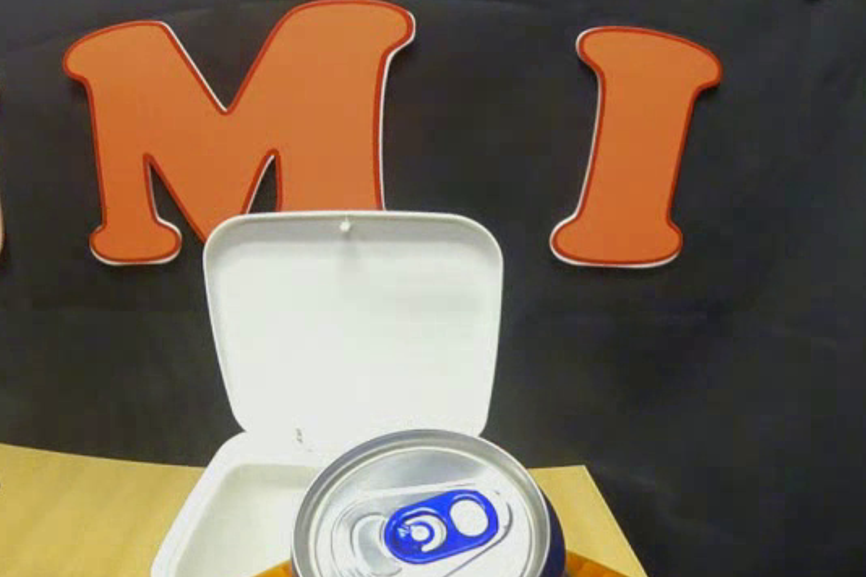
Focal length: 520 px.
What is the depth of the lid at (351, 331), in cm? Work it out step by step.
Actual size ≈ 18.7 cm
Endpoints: (213, 331), (497, 331)
Size in pixels = 497 - 213 = 284 px
Depth = focal length * actual size / size in pixels = 520 * 18.7 / 284 = 34.2 cm
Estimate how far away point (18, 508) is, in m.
0.52
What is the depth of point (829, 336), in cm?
51.4
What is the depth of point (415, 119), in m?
0.41
